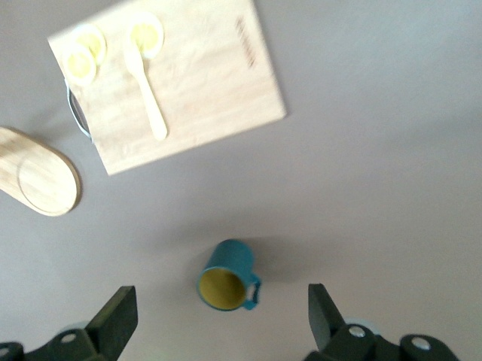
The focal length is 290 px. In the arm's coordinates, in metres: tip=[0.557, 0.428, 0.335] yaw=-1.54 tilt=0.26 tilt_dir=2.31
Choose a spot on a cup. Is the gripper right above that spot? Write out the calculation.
Cup: at (227, 280)
Going straight down, the gripper lands at: (275, 161)
Error right in the picture ~ -0.072 m
Error up in the picture ~ -0.199 m
Picture right, in the arm's axes = (cos(yaw), sin(yaw)) = (cos(-1.54), sin(-1.54)) = (0.031, -1.000)
Picture up, in the arm's axes = (-sin(yaw), cos(yaw)) = (1.000, 0.031)
Move = error right * picture right + error up * picture up = -0.072 * (0.031, -1.000) + (-0.199) * (1.000, 0.031) = (-0.201, 0.066) m
Goal = tip + move = (0.557, 0.428) + (-0.201, 0.066) = (0.356, 0.494) m
Length of the move = sqrt((-0.201)**2 + 0.066**2) = 0.212 m
Lined up (within 0.02 m)? 0.212 >= 0.02, so no
